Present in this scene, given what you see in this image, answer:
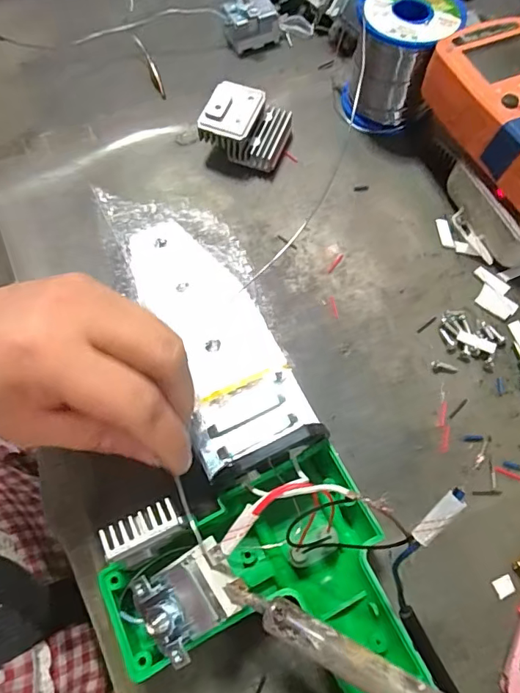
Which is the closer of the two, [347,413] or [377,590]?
[377,590]

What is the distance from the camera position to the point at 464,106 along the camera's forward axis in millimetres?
261

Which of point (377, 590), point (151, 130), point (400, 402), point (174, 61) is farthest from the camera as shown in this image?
point (174, 61)

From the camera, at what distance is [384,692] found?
0.148 meters

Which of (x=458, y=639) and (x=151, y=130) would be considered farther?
(x=151, y=130)

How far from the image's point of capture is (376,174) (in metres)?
0.318

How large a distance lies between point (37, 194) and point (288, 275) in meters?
0.168

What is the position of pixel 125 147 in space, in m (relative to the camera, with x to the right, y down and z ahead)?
(-0.089, -0.132, 0.316)

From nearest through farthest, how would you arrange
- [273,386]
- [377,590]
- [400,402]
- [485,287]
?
[377,590] < [273,386] < [400,402] < [485,287]

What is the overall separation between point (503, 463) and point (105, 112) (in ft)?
1.112

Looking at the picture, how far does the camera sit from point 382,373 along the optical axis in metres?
0.260

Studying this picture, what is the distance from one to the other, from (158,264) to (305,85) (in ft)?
0.615

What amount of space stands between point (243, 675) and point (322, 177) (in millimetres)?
285

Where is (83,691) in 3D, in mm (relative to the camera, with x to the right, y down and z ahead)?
(-100, 195, 266)

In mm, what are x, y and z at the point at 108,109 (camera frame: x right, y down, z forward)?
(-107, -167, 337)

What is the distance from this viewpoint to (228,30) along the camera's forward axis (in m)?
0.359

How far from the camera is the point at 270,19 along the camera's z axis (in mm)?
357

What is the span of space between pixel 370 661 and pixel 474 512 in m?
0.107

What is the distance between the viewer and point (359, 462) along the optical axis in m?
0.245

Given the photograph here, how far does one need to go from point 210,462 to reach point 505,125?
228mm

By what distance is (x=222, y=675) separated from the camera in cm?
20.7

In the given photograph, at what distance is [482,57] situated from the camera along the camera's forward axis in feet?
0.868

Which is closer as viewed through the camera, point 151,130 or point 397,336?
point 397,336
